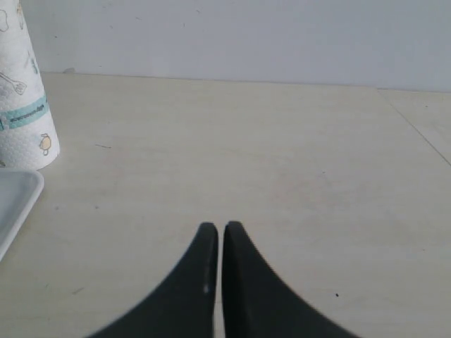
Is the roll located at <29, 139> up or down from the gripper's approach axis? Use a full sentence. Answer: For pointing at the roll located at <29, 139>, the required vertical shift in the end effector's frame is down.
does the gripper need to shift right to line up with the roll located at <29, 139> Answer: No.
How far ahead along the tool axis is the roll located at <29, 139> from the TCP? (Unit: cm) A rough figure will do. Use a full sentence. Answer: Counting only the direction the gripper points, the roll located at <29, 139> is ahead of the jaw tips by 27 centimetres.
